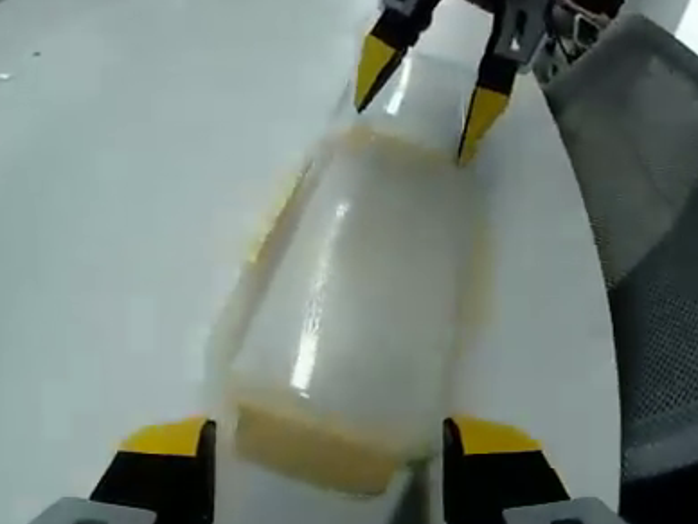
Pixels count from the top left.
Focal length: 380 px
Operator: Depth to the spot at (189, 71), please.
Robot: ~0.277 m
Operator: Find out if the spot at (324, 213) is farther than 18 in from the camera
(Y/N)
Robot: N
